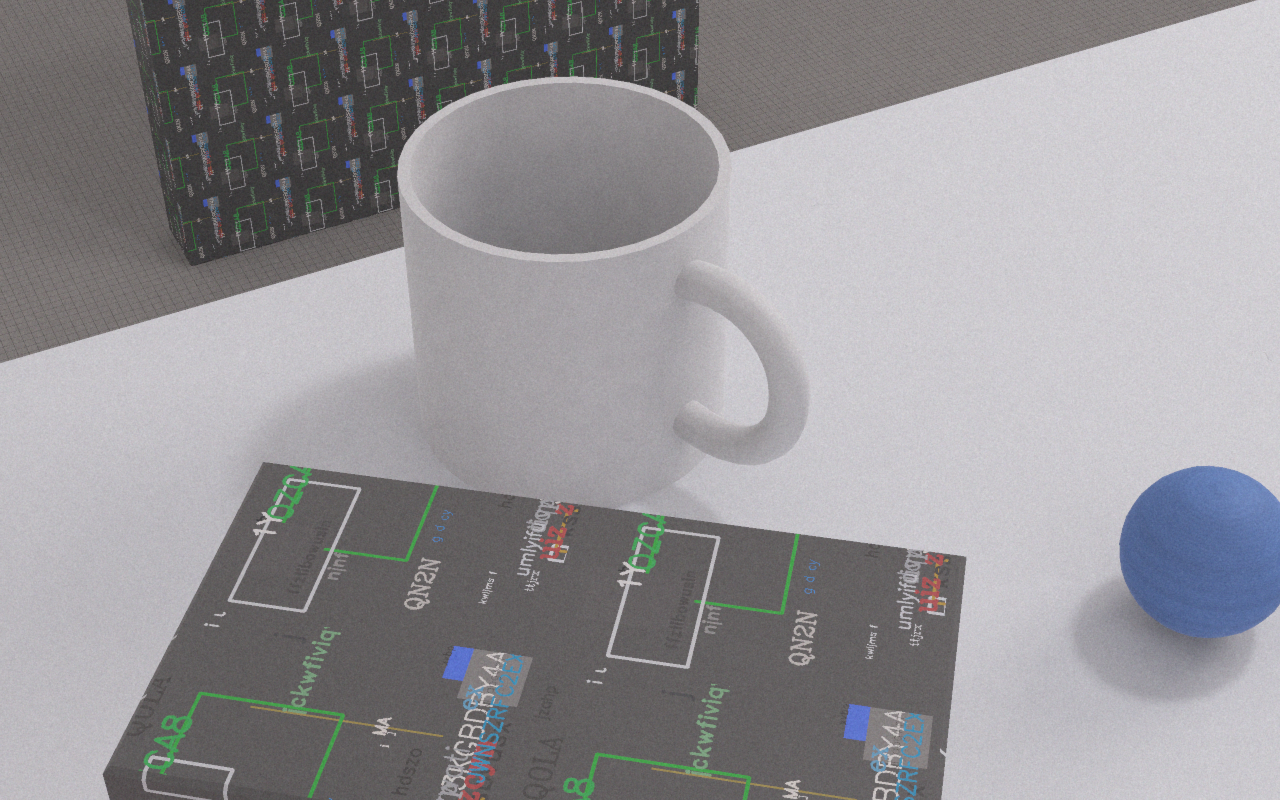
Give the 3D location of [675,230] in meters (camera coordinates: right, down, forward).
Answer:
(0.008, -0.039, 0.461)

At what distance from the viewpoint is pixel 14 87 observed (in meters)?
2.375

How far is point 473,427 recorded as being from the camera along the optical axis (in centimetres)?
49.4

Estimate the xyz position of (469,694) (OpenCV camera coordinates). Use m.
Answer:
(-0.021, 0.037, 0.249)

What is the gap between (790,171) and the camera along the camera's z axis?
61.9cm

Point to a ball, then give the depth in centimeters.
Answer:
(1204, 551), 44.2 centimeters

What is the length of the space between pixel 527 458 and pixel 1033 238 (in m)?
0.186

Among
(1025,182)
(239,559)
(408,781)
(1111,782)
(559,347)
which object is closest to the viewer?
(408,781)

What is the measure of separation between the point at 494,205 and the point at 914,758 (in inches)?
12.28

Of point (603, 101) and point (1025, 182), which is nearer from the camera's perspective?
point (603, 101)

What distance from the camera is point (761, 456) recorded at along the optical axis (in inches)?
18.84

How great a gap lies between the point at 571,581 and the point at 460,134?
263 millimetres

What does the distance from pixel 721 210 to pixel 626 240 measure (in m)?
0.070

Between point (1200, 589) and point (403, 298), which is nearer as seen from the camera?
point (1200, 589)

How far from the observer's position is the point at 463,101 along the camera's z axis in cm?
50.5

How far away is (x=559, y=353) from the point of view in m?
0.469

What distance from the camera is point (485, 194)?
0.525 meters

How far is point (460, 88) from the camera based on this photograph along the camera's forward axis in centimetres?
211.9
